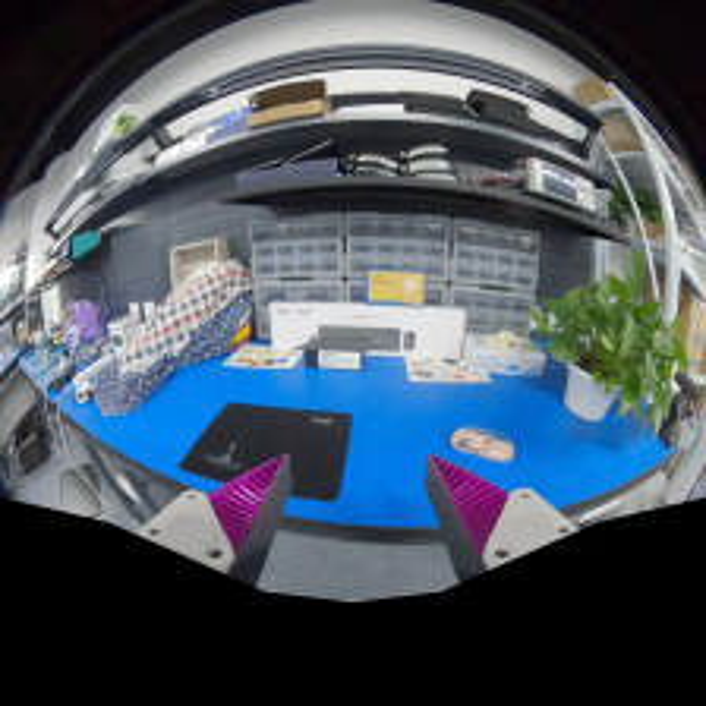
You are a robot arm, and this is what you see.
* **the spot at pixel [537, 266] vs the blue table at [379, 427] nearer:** blue table at [379, 427]
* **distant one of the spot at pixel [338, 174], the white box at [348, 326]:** white box at [348, 326]
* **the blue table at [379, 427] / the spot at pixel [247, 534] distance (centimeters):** 40.8
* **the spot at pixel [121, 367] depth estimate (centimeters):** 55.7
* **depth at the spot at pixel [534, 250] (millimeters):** 643
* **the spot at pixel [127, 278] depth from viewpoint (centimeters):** 105.0
